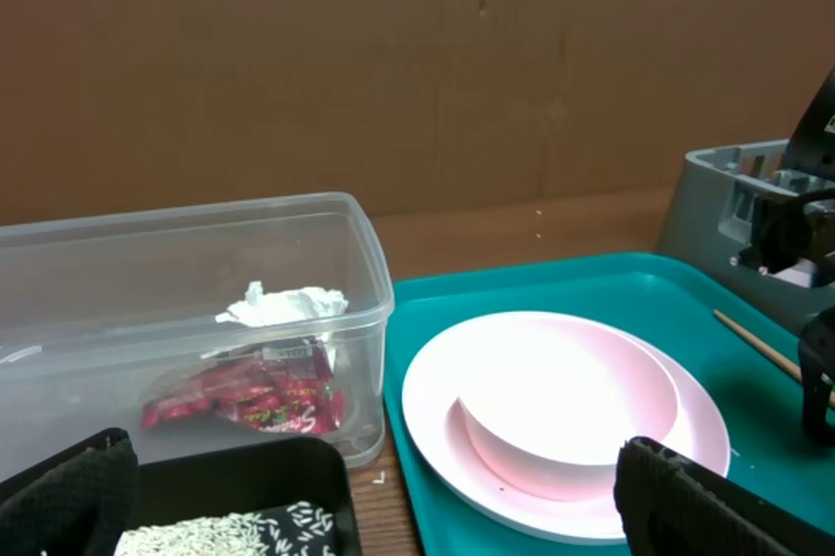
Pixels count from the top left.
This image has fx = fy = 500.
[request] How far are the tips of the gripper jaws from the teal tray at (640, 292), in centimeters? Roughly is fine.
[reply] The straight-line distance between the gripper tips and the teal tray at (640, 292) is 42 cm.
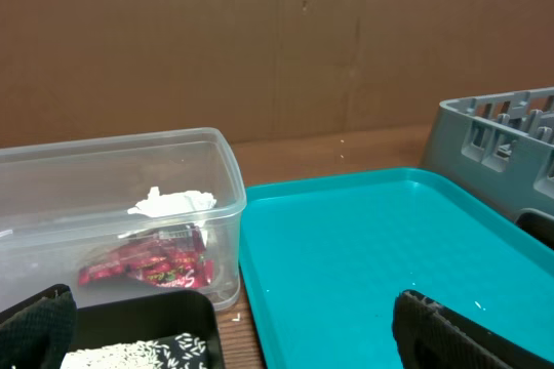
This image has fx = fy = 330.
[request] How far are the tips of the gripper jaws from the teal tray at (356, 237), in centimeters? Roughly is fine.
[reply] The straight-line distance between the gripper tips and the teal tray at (356, 237) is 31 cm.
